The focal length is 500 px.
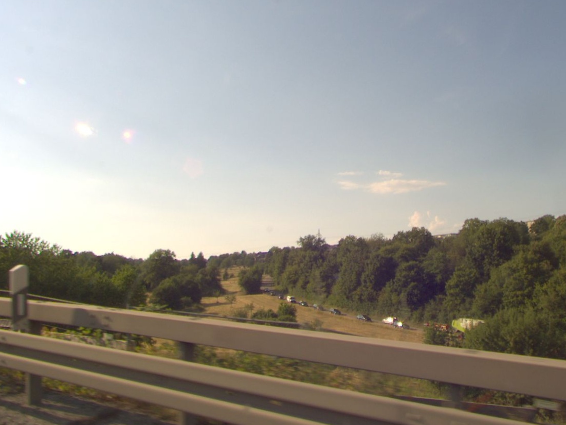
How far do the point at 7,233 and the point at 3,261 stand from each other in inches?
174

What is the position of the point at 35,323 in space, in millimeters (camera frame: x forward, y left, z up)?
(4831, 2276, -994)

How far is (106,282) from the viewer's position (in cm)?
5600

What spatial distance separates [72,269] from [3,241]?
7.63 meters

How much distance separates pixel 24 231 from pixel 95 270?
9.47 metres

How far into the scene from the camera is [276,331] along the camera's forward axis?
66774 mm

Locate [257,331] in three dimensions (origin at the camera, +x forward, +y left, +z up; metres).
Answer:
(67.43, 3.28, -15.32)

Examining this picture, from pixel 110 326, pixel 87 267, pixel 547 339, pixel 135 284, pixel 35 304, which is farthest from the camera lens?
pixel 87 267

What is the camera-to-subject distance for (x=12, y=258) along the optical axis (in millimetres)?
55491

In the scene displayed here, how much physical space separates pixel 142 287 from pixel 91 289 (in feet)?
19.2

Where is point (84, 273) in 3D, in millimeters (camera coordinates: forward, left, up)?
(63108, 23990, -7199)

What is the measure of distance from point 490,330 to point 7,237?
170ft

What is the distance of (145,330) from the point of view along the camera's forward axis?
58.7 meters

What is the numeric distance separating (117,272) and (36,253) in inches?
368

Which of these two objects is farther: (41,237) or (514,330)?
(41,237)

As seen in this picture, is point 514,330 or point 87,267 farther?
point 87,267

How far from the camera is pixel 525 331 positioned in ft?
129

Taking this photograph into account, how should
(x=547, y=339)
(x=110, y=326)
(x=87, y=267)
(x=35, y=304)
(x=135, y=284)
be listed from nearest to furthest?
(x=35, y=304), (x=547, y=339), (x=110, y=326), (x=135, y=284), (x=87, y=267)

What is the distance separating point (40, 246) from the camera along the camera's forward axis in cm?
6023

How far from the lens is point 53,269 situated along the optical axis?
55228 millimetres

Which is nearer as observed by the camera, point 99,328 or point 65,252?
point 99,328

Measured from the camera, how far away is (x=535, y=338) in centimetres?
3947

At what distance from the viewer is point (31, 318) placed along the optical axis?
4.75m
